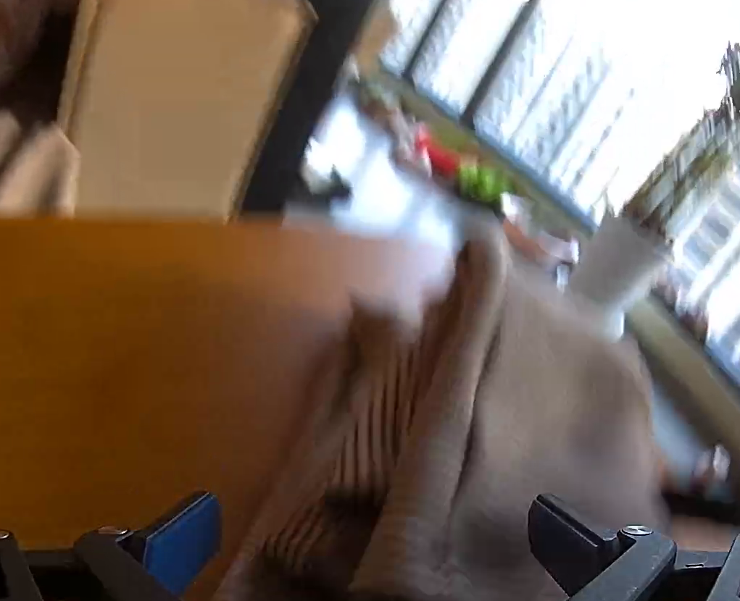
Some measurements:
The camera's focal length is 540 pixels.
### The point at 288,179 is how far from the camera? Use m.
1.350

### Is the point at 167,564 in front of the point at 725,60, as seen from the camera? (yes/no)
yes

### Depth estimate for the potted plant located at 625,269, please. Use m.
1.712

